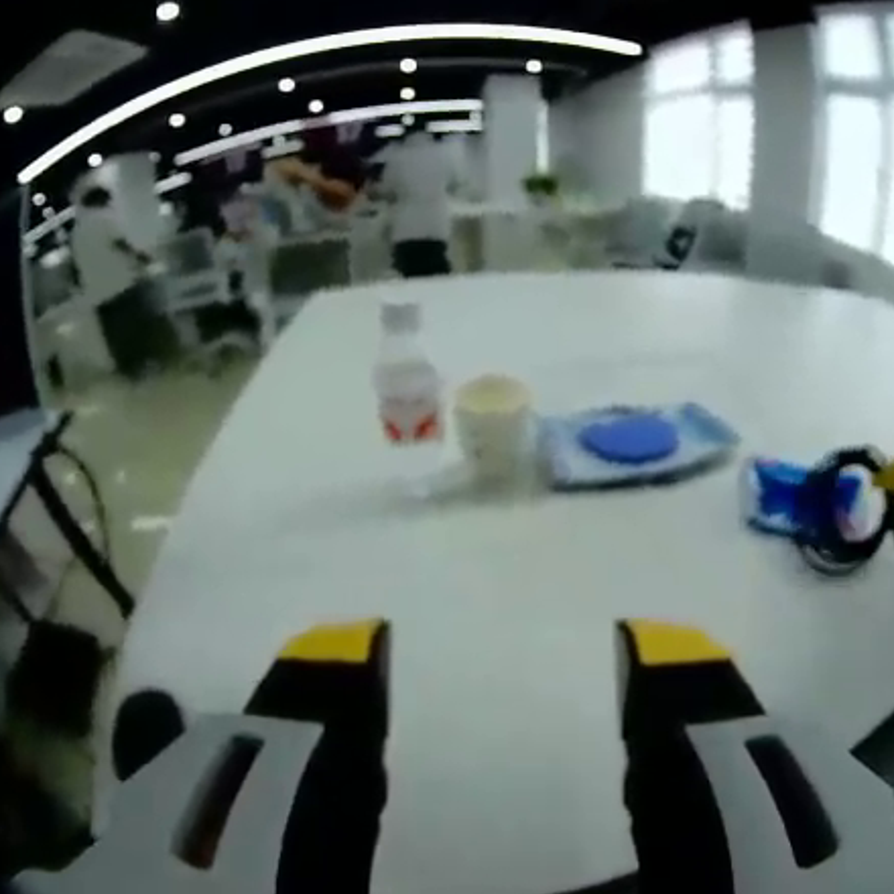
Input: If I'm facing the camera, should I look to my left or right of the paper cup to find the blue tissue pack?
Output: left
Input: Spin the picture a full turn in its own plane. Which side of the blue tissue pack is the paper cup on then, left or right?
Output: left
